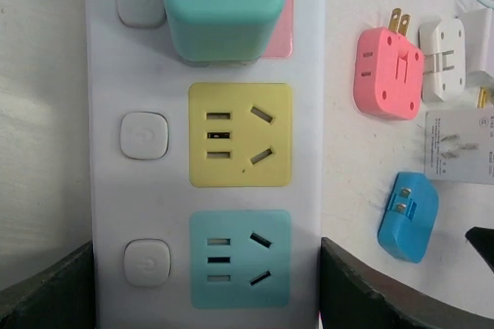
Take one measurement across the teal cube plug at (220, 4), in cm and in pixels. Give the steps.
True size ≈ 2.7 cm
Endpoints: (164, 4), (283, 4)
Size in the image = 283 − 164 = 119 px
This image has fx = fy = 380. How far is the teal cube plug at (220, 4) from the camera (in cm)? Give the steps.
Distance = focal length × true size ÷ size in the image = 380 × 2.7 ÷ 119 = 8.6 cm
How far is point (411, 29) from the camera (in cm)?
29.6
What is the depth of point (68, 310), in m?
0.111
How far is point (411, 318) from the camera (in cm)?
7.4
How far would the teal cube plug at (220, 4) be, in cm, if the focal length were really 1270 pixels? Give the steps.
Distance = focal length × true size ÷ size in the image = 1270 × 2.7 ÷ 119 = 28.8 cm
